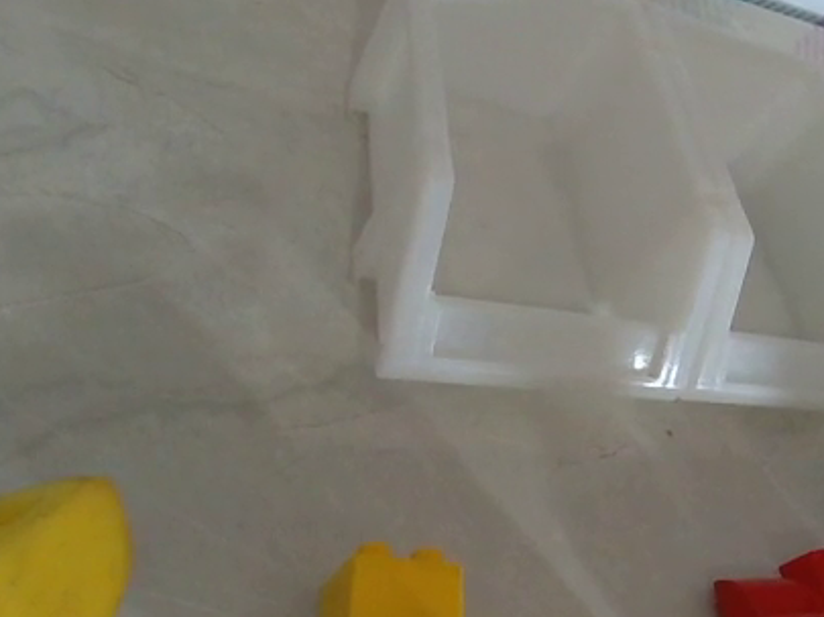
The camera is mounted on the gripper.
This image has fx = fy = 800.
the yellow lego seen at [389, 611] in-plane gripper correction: 0.034 metres left, then 0.111 metres down.
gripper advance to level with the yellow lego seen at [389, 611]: 0.073 metres.
